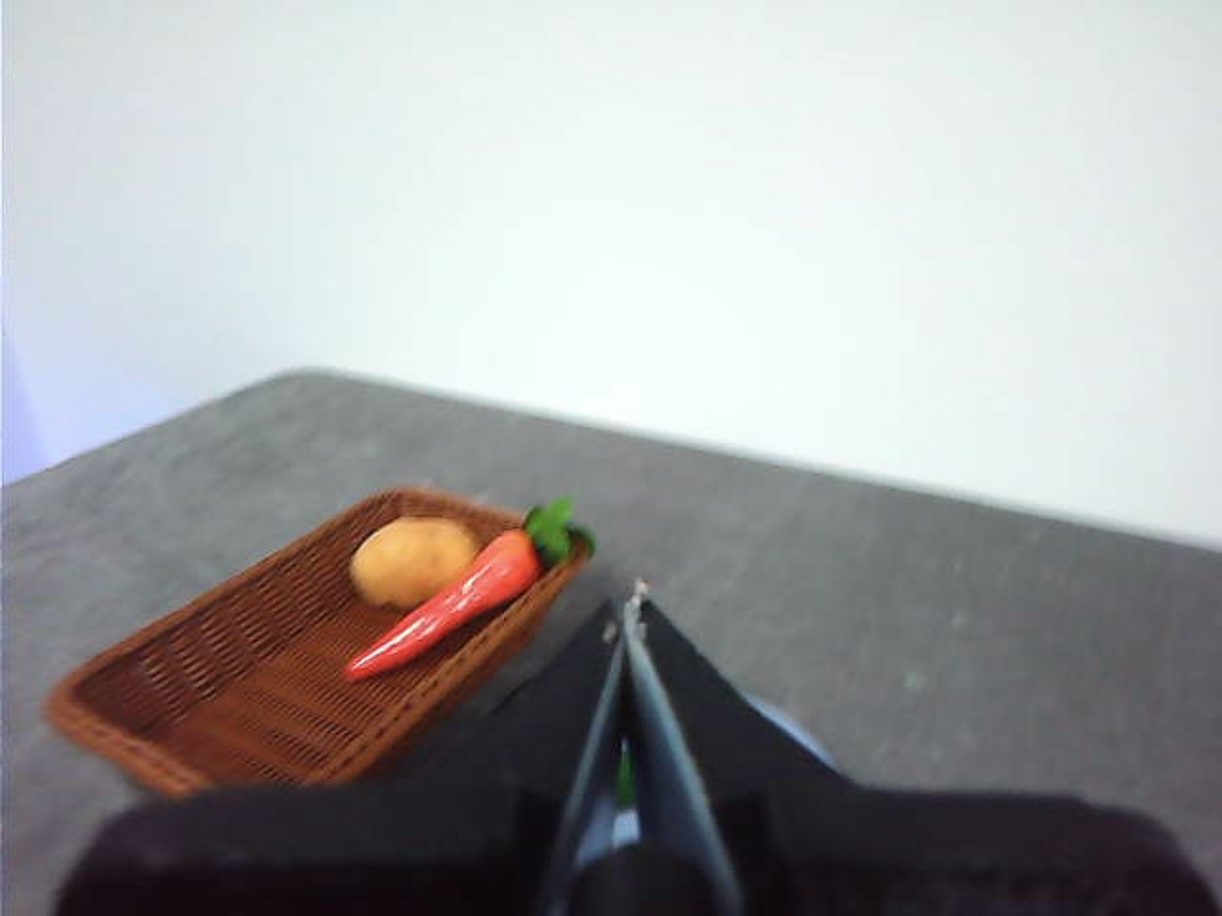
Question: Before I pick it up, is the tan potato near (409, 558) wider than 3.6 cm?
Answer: Yep

